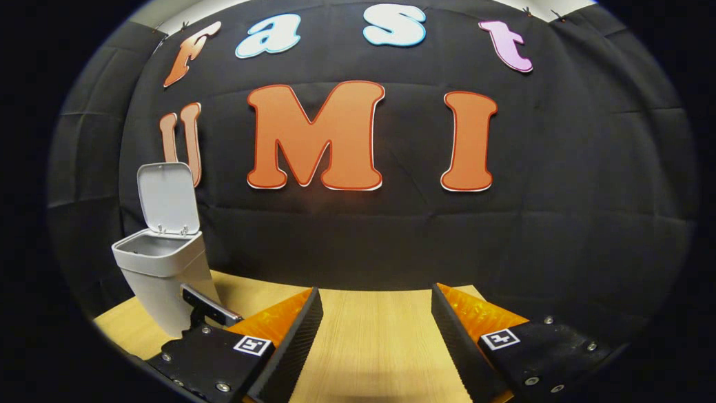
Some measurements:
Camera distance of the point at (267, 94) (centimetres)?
Maybe 48.4 centimetres.
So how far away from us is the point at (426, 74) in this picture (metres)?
Approximately 0.468 metres.
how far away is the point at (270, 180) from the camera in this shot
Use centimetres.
About 54.4 centimetres from the camera.
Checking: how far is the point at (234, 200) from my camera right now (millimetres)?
Looks like 570 millimetres.
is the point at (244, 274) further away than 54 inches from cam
No.
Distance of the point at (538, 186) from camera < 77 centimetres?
Yes.
